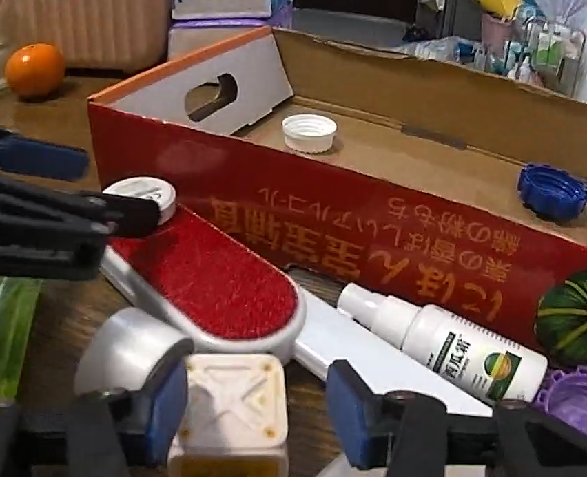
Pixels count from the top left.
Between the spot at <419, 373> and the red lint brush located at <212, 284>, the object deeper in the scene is the red lint brush located at <212, 284>.
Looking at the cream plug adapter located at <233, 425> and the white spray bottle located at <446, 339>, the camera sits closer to the cream plug adapter.
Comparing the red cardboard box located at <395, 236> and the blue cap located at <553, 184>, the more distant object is the blue cap.
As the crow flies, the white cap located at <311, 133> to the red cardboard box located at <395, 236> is 17.2 cm.
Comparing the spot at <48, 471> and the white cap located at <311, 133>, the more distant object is the white cap located at <311, 133>.
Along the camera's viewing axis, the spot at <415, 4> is 421.9 cm out.
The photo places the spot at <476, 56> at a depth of 251.6 cm.
